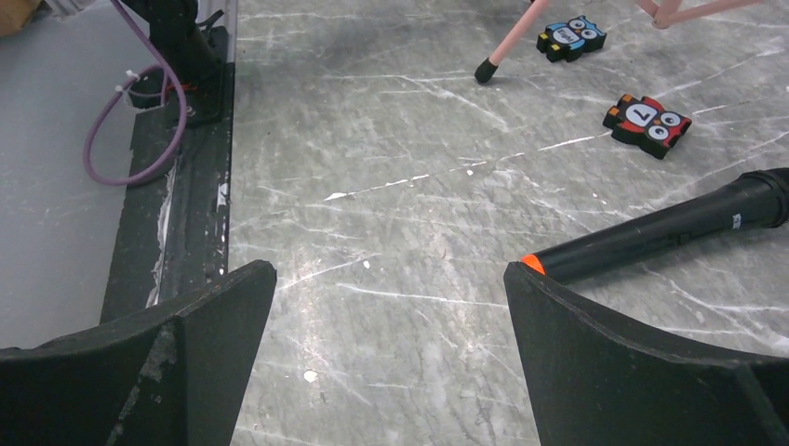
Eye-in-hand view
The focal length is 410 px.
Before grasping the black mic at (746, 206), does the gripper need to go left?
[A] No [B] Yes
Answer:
A
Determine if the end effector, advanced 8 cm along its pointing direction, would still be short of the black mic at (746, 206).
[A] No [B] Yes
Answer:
B
